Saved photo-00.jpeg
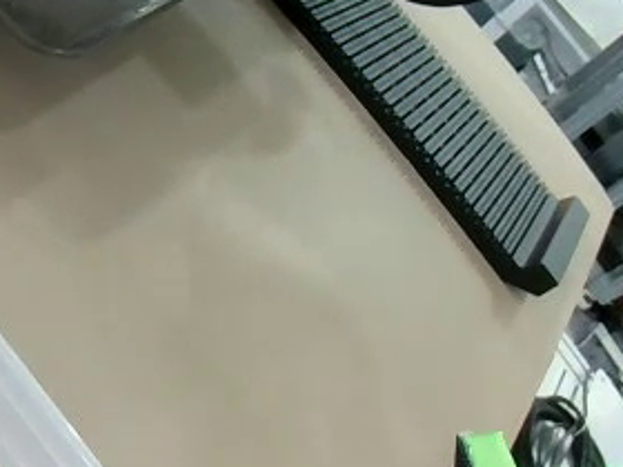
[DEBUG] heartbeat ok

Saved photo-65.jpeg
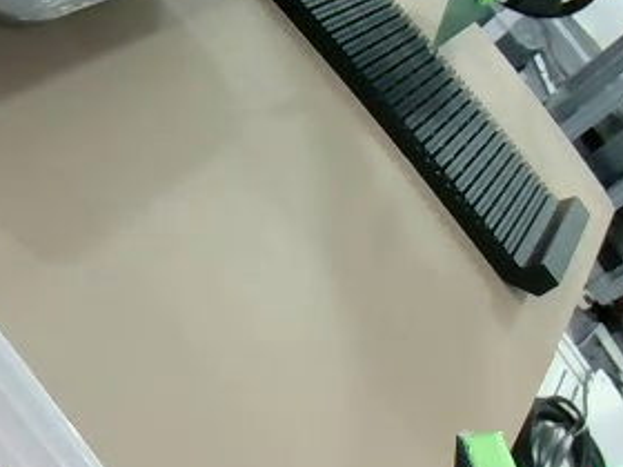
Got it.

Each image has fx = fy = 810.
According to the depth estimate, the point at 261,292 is 58.4 cm from the camera.
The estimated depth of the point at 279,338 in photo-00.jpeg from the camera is 57.2 cm.
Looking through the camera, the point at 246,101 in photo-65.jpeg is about 68.6 cm away.
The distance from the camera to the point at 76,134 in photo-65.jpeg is 54.3 cm.
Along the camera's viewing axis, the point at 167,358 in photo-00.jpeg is 50.0 cm out.
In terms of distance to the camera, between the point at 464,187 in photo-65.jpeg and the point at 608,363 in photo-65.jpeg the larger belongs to the point at 608,363 in photo-65.jpeg.
